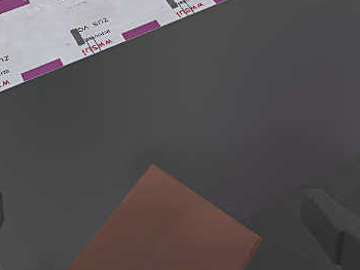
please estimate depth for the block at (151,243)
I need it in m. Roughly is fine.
0.14 metres
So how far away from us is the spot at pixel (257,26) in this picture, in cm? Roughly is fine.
27 centimetres
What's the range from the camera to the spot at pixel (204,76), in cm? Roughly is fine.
25 centimetres
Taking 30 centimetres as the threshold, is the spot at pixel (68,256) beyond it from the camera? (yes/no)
no
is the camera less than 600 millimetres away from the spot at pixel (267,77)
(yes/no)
yes
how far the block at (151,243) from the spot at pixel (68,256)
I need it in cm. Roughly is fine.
7 centimetres
